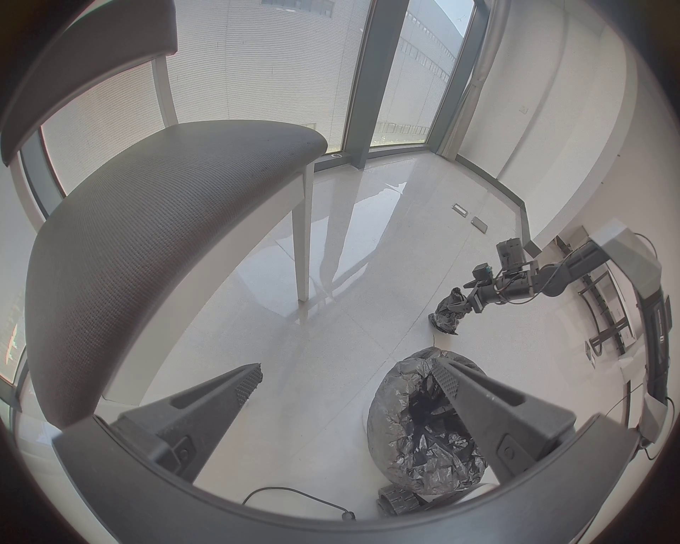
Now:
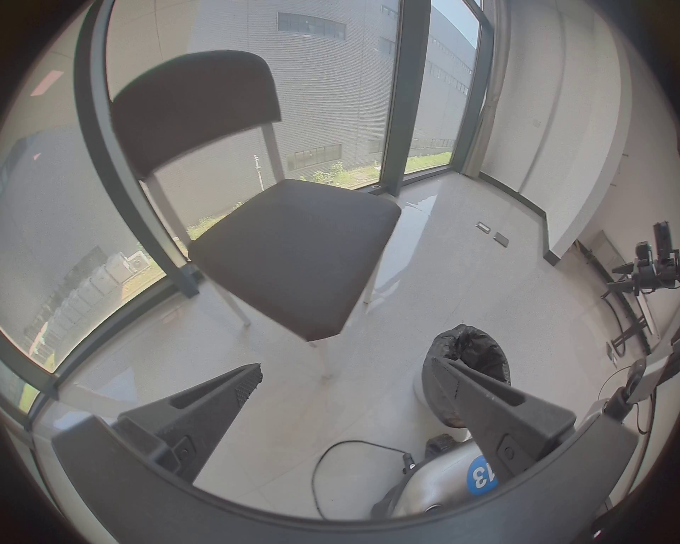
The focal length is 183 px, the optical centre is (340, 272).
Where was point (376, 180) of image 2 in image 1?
[338, 149]
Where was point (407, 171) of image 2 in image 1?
[374, 144]
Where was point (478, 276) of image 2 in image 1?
[453, 266]
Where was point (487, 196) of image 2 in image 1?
[463, 179]
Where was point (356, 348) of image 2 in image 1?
[283, 366]
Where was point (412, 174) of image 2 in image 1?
[379, 147]
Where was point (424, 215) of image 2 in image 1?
[391, 192]
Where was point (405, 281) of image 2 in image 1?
[359, 271]
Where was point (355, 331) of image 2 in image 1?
[282, 342]
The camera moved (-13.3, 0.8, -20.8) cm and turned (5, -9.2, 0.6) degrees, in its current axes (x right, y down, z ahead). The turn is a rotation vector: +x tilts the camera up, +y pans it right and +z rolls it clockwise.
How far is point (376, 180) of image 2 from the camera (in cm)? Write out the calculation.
Match in image 1: (338, 149)
Lens distortion: too large to triangulate
Estimated depth ≈ 134.8 cm
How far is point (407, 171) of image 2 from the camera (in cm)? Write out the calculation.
Match in image 1: (374, 144)
Lens distortion: too large to triangulate
Estimated depth ≈ 150.2 cm
